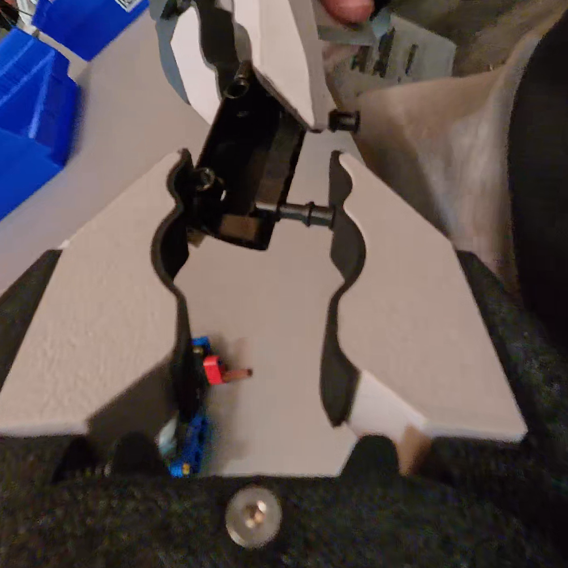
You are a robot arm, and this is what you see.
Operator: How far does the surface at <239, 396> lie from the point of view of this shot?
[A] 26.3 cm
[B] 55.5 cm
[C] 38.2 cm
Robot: A
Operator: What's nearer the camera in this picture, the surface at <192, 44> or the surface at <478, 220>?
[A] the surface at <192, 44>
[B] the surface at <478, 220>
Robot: A
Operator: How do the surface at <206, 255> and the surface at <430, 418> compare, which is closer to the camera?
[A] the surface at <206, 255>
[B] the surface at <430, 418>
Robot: B
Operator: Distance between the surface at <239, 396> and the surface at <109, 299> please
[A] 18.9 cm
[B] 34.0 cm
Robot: A
